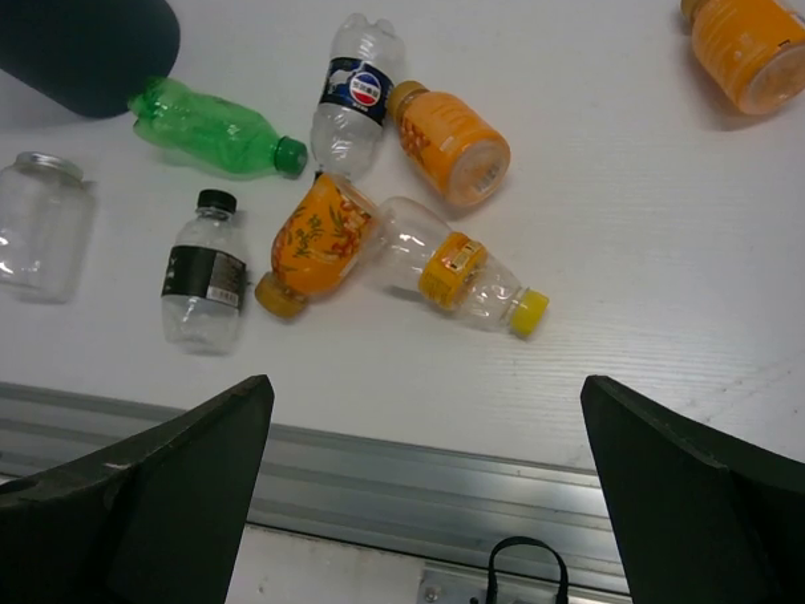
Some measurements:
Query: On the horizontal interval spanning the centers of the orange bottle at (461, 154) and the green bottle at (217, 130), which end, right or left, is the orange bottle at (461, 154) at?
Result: right
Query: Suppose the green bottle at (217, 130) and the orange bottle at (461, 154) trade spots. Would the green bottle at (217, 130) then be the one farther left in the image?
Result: no
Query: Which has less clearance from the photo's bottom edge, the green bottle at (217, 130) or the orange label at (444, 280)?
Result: the orange label
